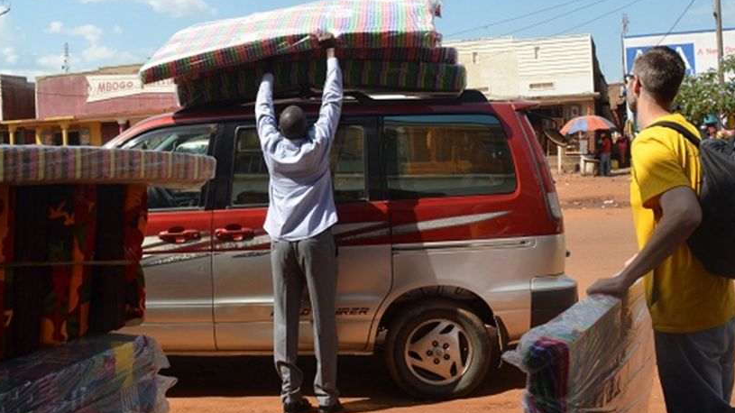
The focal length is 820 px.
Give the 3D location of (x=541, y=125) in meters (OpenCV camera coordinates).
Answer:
(1.34, -0.62, 6.33)

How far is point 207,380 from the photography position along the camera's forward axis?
6117 mm

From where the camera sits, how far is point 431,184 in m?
5.39

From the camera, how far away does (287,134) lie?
4967 mm

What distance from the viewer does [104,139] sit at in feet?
125

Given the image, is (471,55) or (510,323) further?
(471,55)

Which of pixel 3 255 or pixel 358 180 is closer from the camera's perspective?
pixel 3 255

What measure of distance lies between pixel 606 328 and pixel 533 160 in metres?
2.66

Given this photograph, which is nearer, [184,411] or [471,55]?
[184,411]

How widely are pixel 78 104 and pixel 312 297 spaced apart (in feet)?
118

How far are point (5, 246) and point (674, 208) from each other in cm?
220

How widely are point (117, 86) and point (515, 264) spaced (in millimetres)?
34698

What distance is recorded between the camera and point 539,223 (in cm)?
530

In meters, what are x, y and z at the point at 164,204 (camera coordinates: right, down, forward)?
(-1.34, -0.02, 5.42)

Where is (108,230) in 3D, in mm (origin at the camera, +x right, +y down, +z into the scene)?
(-750, 69, 2376)

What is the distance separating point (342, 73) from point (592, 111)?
31566mm

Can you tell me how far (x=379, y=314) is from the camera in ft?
17.5

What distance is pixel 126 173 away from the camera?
6.60ft

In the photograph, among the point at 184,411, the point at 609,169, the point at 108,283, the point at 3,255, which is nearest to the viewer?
the point at 3,255

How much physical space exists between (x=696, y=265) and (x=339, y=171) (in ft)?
8.85

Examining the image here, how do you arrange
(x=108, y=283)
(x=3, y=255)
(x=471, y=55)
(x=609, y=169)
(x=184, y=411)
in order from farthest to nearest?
(x=471, y=55)
(x=609, y=169)
(x=184, y=411)
(x=108, y=283)
(x=3, y=255)

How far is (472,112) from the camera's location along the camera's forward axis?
5.47 m

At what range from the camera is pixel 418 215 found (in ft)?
17.3
